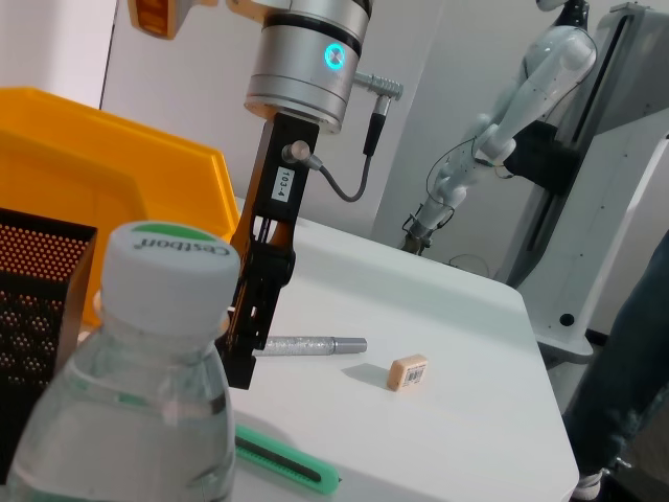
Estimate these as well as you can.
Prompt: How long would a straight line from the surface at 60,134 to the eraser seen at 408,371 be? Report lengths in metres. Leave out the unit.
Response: 0.348

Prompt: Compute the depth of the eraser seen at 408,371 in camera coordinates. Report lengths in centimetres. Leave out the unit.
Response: 47.8

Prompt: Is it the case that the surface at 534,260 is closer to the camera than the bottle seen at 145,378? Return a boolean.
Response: false

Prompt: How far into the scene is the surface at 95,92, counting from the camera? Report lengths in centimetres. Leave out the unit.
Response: 84.7

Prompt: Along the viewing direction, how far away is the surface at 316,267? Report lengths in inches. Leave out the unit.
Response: 26.7

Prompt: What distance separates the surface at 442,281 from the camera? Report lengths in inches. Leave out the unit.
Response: 29.4

